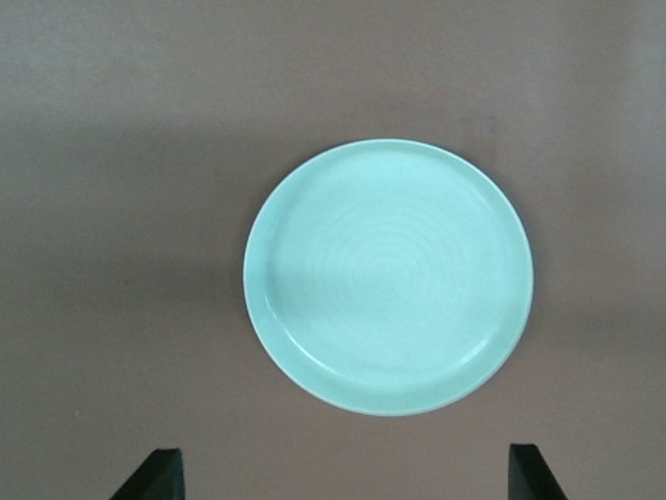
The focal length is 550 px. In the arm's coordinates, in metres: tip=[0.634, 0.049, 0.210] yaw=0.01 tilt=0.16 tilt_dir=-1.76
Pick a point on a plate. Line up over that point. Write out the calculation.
Plate: pixel (389, 270)
Spot straight below the gripper: (377, 263)
Offset right in the picture ≈ 0.008 m
Offset up in the picture ≈ -0.005 m
Picture right, in the arm's axes = (cos(yaw), sin(yaw)) = (cos(0.01), sin(0.01)) = (1.000, 0.010)
Picture up, in the arm's axes = (-sin(yaw), cos(yaw)) = (-0.010, 1.000)
Move = offset right × picture right + offset up × picture up = 0.008 × (1.000, 0.010) + (-0.005) × (-0.010, 1.000) = (0.008, -0.005) m
Goal = tip + move = (0.634, 0.049) + (0.008, -0.005) = (0.642, 0.044) m
Distance to move = √(0.008² + (-0.005)²) = 0.009 m
Lined up already (within 0.02 m)? 0.009 < 0.02, so yes
